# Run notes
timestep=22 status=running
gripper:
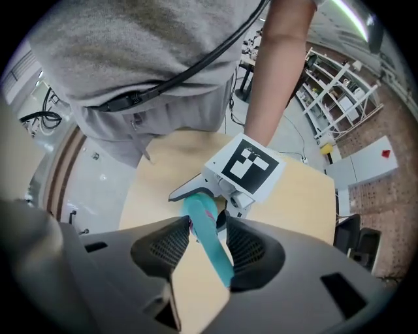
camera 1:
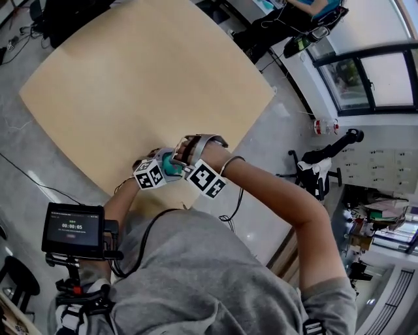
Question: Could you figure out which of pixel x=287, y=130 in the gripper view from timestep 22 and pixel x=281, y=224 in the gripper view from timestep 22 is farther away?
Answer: pixel x=287, y=130 in the gripper view from timestep 22

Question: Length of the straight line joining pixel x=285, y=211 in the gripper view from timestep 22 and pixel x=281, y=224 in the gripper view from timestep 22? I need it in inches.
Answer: 1.8

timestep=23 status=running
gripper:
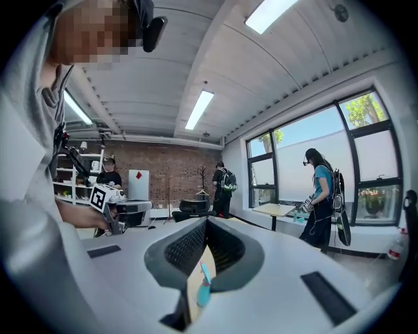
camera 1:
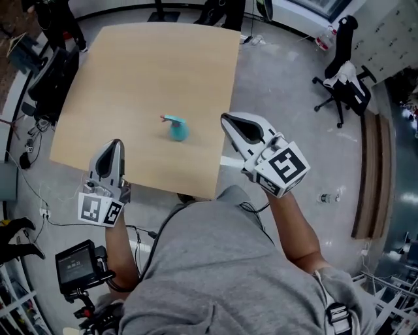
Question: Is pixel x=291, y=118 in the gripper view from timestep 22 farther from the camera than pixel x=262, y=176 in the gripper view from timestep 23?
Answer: no

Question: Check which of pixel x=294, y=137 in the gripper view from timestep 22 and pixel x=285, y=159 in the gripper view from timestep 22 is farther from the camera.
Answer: pixel x=294, y=137 in the gripper view from timestep 22

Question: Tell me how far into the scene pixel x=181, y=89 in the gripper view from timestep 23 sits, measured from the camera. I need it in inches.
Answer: 59.0

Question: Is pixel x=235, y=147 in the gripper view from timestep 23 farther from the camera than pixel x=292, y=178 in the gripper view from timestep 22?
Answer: yes

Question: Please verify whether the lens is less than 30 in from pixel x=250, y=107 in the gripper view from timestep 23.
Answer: no

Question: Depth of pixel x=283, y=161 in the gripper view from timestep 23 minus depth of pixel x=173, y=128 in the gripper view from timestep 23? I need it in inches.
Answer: -40.9

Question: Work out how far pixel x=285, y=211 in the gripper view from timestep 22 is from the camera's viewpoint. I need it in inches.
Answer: 10.6

